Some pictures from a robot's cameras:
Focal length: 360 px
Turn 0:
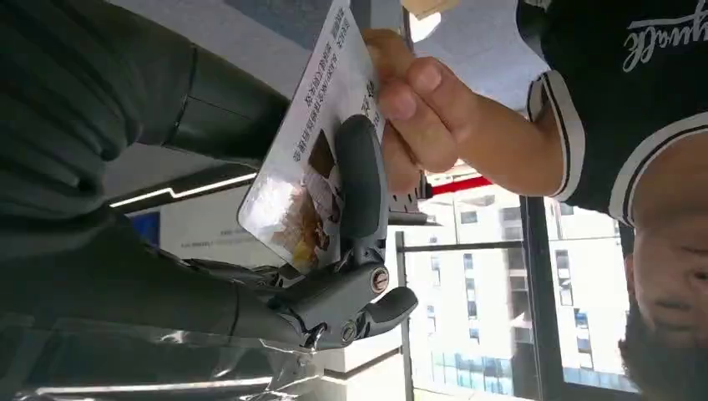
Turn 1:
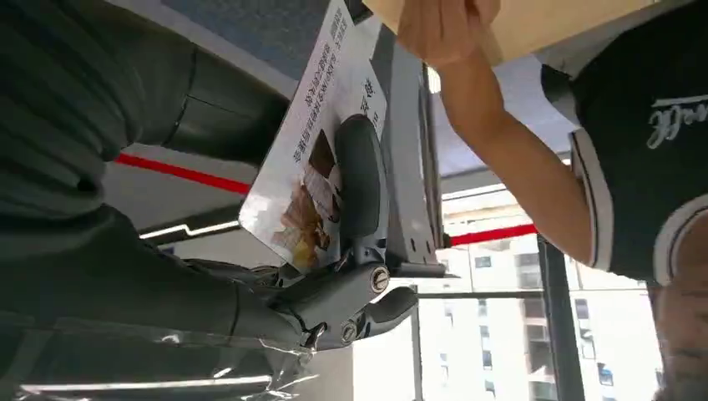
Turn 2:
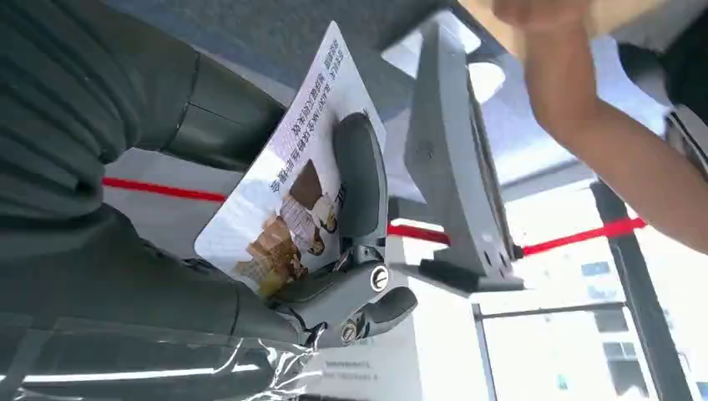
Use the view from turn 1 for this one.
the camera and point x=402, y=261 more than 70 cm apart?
Yes

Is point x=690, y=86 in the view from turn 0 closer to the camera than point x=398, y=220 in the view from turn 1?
Yes

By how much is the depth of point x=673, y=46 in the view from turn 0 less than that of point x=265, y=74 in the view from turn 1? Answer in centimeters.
145.0

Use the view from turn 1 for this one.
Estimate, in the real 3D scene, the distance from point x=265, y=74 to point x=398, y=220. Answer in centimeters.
122.9

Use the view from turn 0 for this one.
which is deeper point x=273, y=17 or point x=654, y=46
point x=273, y=17

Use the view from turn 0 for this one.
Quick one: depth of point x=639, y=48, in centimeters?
51.7

